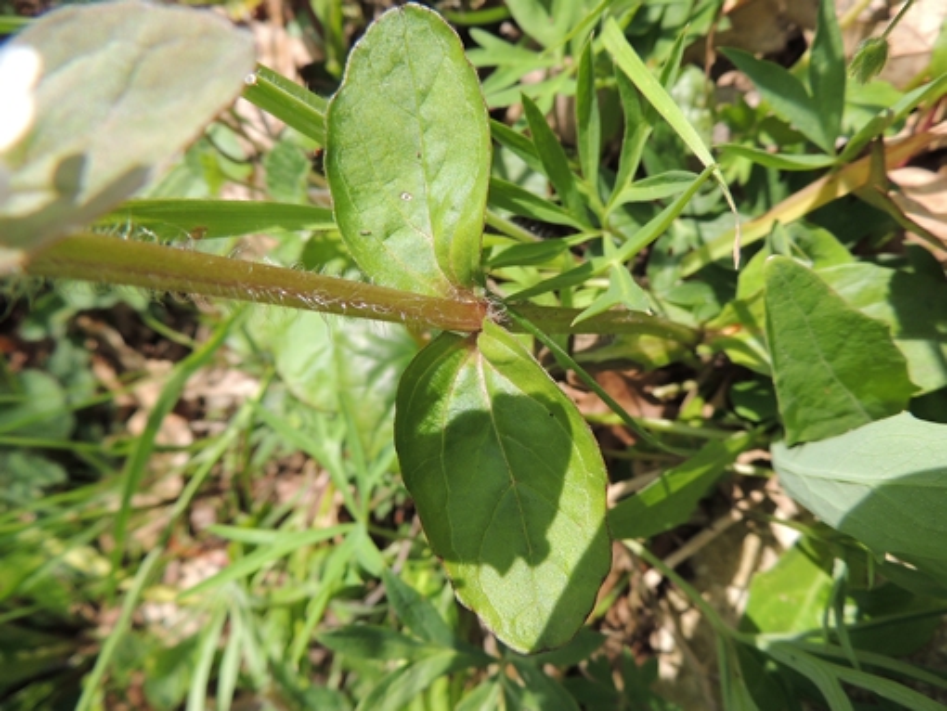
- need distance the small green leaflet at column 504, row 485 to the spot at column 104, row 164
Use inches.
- ~2.1 inches.
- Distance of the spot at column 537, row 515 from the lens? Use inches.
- ~4.3 inches.
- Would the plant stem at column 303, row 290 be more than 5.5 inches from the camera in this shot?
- Nope.
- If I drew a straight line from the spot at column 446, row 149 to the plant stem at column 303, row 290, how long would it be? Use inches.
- ~1.0 inches.
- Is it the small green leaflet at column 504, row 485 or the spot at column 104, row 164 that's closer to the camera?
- The spot at column 104, row 164.
